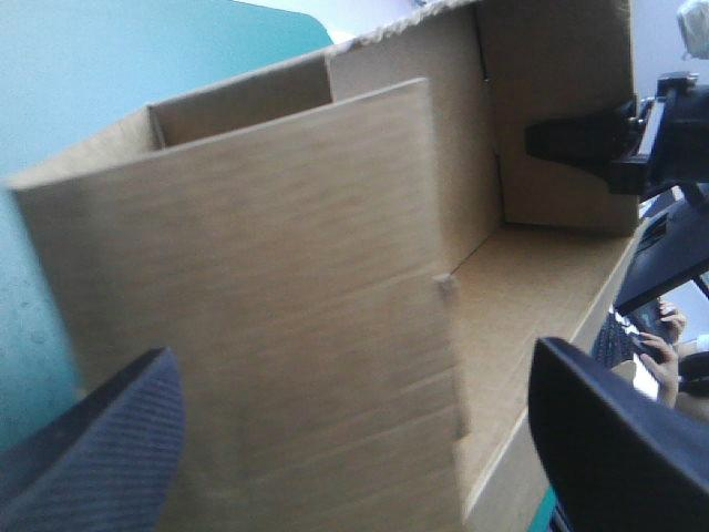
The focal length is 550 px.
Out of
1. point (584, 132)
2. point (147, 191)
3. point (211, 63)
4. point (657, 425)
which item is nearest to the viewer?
point (657, 425)

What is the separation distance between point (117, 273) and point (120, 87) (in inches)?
17.62

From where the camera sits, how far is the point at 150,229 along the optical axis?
0.130 meters

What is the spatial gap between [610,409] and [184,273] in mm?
97

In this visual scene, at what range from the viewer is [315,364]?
15.3 centimetres

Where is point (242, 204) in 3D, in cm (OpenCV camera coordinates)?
(-2.6, -0.8, 13.4)

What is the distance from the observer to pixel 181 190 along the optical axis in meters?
0.129

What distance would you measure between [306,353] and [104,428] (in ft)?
0.230

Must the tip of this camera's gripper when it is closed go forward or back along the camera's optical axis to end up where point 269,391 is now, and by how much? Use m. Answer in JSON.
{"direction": "forward", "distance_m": 0.032}

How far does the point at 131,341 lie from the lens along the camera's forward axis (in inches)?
5.45

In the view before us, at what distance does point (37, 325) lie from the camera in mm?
368

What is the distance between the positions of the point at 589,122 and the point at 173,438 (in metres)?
0.344

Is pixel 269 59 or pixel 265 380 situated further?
pixel 269 59

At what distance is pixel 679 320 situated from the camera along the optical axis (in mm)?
1519

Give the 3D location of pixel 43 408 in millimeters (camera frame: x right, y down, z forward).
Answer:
(-191, 106, 345)

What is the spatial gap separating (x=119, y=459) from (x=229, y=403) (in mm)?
60

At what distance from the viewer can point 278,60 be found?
0.735 m

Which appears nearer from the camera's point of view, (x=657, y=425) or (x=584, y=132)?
(x=657, y=425)

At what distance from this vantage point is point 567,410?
0.101 meters

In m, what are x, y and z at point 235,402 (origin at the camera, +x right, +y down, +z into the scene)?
(-0.031, 0.045, 0.150)

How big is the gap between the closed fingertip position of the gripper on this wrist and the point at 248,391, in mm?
43

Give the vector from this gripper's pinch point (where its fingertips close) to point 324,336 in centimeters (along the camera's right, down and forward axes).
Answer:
(-0.9, -0.4, 3.1)

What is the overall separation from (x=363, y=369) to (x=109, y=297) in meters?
0.071

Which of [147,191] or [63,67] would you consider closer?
[147,191]

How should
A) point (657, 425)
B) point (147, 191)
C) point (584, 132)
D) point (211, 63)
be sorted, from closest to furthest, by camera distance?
point (657, 425) → point (147, 191) → point (584, 132) → point (211, 63)

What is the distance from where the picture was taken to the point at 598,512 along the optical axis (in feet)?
0.300

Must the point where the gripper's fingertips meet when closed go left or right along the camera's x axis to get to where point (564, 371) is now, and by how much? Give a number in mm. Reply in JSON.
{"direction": "right", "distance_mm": 38}
